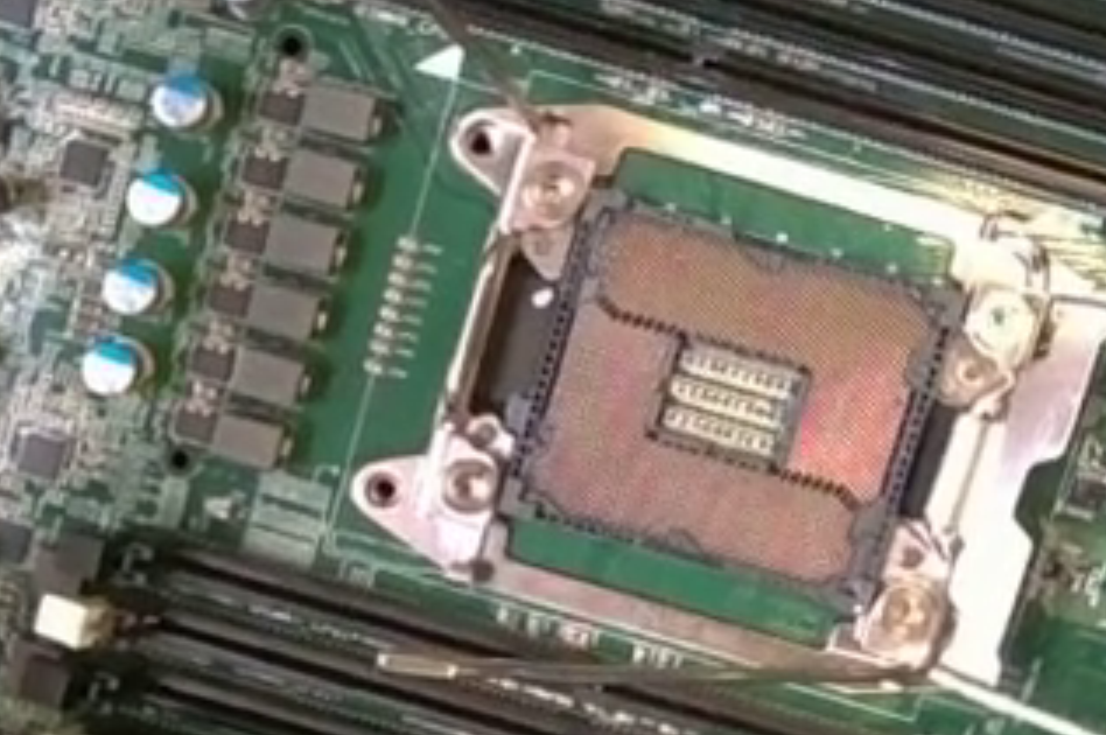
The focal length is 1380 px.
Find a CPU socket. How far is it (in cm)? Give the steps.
Position in the image: (719, 439)
Endpoints: (467, 325), (1022, 485)
Size in pixels = sqrt((1022 - 467)^2 + (485 - 325)^2) = 578 px
Real size ≈ 8.6 cm
Distance from the camera = focal length * real size / size in pixels = 1380 * 8.6 / 578 = 20.5 cm
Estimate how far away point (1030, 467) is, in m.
0.201
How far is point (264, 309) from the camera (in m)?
0.209
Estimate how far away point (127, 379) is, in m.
0.209
